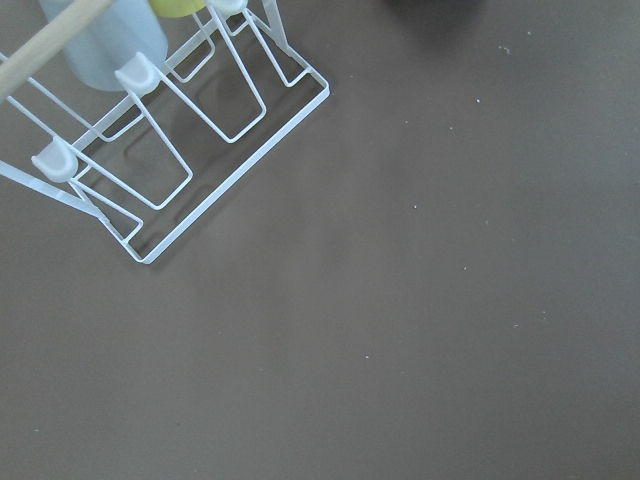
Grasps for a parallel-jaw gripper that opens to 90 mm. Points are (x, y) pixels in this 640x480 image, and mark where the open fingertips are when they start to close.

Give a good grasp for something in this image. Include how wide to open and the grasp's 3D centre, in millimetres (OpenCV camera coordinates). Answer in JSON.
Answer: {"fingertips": [[100, 114], [209, 85]], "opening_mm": 73, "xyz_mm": [-105, -90, 294]}

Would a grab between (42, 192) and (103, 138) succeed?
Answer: Yes

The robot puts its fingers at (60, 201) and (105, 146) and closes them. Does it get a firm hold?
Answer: Yes

